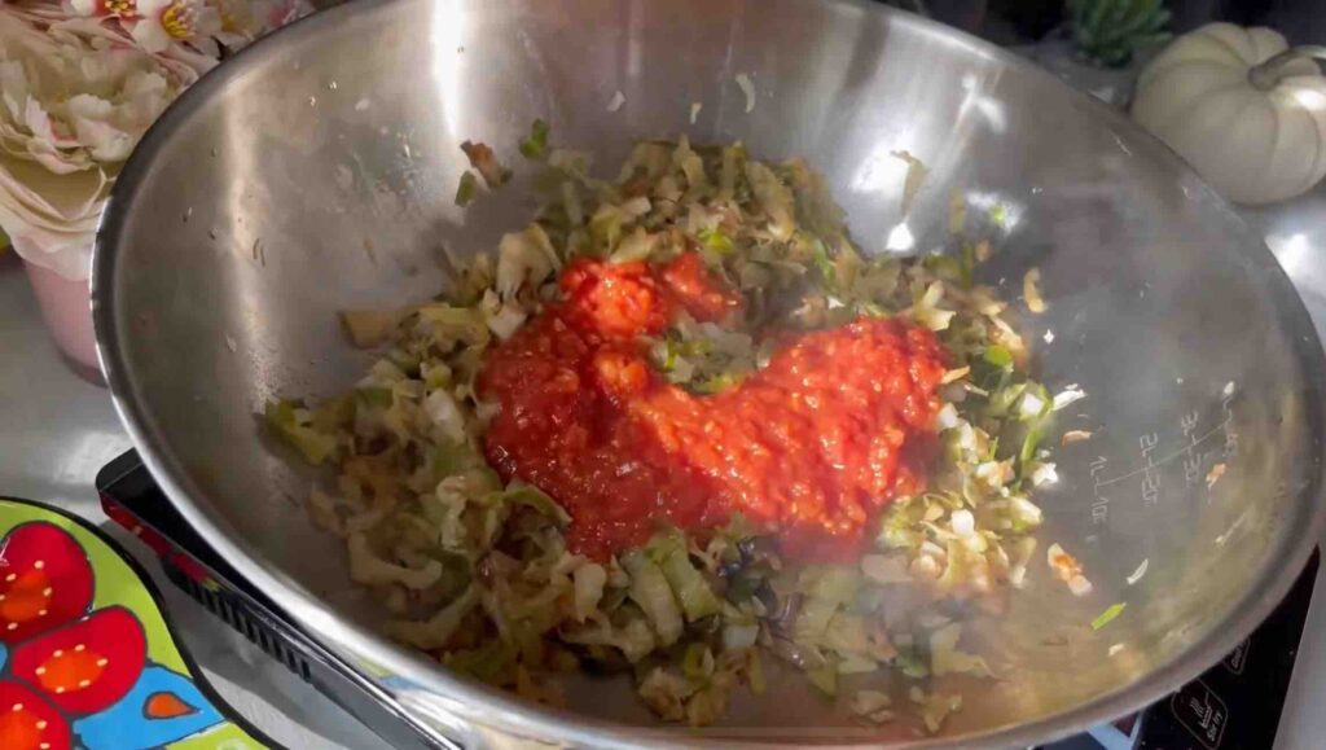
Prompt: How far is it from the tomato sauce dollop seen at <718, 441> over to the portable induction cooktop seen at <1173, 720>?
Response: about 0.151m

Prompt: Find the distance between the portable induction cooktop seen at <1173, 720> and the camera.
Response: about 0.488m

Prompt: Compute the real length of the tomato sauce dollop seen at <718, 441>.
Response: about 0.137m

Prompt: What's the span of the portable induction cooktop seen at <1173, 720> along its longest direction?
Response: about 0.331m

